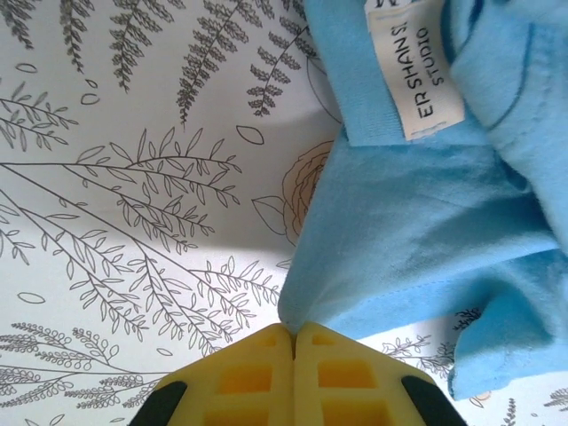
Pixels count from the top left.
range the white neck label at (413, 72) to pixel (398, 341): 10.0 centimeters
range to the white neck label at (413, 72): 9.1 centimeters
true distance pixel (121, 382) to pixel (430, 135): 13.6 centimeters
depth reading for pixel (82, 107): 9.8 centimeters
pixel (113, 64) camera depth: 9.6 centimeters
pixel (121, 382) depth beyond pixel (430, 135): 2.9 centimeters
